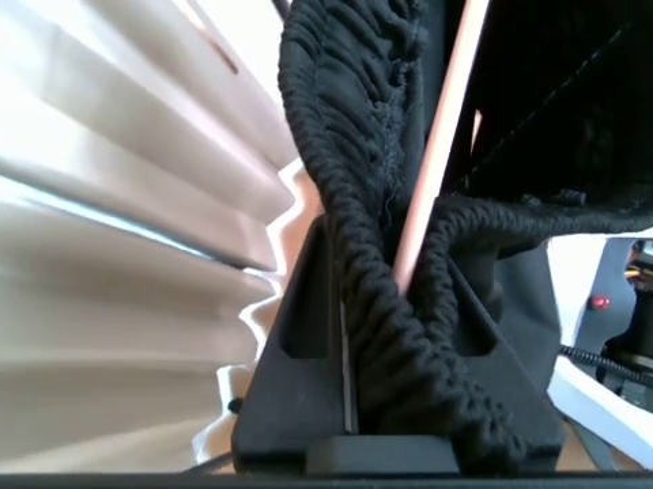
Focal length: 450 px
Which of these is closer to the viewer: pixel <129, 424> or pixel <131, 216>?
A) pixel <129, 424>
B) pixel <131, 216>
B)
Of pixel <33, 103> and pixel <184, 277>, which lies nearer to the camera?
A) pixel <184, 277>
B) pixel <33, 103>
B)
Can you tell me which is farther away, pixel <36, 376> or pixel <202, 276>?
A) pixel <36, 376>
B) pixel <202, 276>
B)
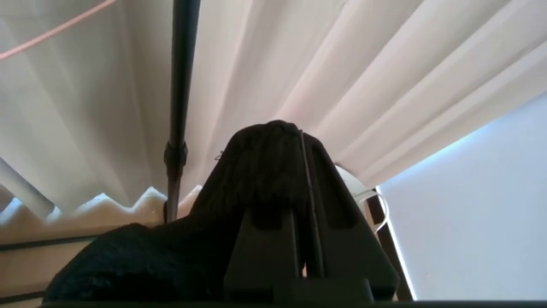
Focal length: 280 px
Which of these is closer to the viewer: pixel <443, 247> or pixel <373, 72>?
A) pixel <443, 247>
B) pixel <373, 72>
B)
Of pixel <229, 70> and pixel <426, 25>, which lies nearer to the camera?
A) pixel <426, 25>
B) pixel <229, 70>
A)
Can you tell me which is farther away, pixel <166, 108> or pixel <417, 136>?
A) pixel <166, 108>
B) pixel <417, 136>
B)
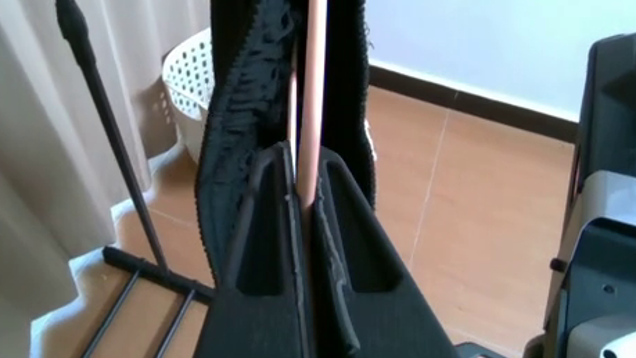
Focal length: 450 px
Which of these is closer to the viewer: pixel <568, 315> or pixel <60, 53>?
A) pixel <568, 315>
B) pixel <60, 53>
A)
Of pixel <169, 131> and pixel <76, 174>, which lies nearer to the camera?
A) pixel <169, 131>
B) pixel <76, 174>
B)
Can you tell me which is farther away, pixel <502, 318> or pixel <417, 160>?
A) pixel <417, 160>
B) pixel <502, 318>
A)
